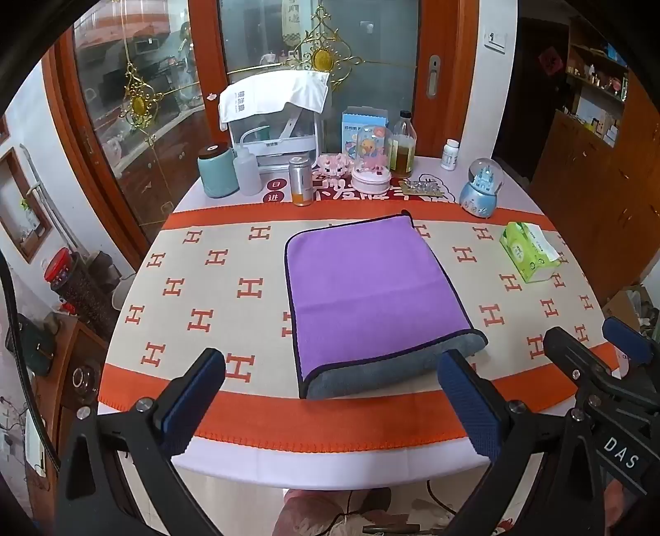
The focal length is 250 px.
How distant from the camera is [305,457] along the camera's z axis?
0.271m

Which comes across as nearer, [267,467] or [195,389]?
[195,389]

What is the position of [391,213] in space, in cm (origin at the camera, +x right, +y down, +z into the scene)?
(14.6, -15.4, 56.7)

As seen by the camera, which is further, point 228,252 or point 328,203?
point 328,203

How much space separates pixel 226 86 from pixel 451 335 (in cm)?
88.6

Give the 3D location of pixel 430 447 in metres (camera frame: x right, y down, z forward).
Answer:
(0.139, 0.227, 0.270)

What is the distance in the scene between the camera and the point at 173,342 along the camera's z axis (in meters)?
0.373

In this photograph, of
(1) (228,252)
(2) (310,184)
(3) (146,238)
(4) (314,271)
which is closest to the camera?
(4) (314,271)

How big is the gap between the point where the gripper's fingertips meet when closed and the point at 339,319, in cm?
26.6

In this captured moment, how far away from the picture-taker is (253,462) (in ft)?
0.865

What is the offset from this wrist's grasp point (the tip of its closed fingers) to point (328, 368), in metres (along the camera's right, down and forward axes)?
(0.000, 0.088, 0.204)

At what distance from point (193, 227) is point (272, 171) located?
29.9 cm

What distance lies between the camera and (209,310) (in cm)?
41.2

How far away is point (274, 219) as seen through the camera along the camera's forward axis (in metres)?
0.560

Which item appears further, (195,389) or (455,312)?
(455,312)

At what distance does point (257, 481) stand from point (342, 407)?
0.160m

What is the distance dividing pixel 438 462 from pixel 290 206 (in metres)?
0.593

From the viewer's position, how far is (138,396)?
30.6 centimetres

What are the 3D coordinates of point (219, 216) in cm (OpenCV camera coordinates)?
(-27.2, -15.7, 57.9)

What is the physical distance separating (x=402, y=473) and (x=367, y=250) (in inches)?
15.18

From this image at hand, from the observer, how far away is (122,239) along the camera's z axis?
3.364ft

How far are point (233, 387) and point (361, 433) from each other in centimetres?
19.2

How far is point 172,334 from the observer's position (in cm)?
38.2

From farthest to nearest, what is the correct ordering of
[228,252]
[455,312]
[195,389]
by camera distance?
[228,252] > [455,312] > [195,389]

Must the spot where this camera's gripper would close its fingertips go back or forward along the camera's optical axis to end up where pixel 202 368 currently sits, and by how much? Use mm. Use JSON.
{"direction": "back", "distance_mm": 41}

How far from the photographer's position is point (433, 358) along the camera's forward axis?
333 millimetres

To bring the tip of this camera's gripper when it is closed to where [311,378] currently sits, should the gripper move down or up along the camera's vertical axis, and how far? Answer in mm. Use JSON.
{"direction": "down", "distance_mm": 97}
